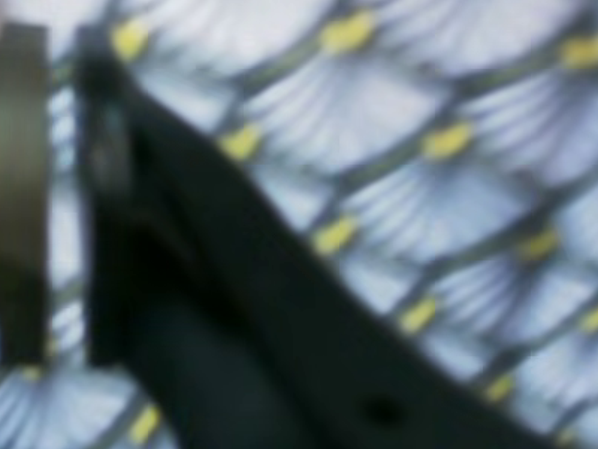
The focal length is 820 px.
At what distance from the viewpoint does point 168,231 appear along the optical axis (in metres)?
0.08

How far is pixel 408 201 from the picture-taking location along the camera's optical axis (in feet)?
0.54

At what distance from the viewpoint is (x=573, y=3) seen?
6.13 inches

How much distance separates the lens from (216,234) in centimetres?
7.9

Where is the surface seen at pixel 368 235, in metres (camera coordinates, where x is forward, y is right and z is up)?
(0.164, 0.012, -0.002)

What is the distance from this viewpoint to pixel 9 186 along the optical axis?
87 millimetres

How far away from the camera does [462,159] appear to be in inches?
6.45

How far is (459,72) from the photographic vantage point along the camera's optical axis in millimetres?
153

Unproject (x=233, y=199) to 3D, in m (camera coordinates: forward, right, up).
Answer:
(0.084, -0.007, 0.002)

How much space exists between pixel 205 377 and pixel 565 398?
156 mm

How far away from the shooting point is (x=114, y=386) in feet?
0.51

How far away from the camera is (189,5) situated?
12.4 centimetres

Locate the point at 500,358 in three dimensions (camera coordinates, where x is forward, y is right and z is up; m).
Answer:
(0.199, 0.040, -0.028)

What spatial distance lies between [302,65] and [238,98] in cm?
1.2

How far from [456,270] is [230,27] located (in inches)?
2.93

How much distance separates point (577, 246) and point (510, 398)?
40mm
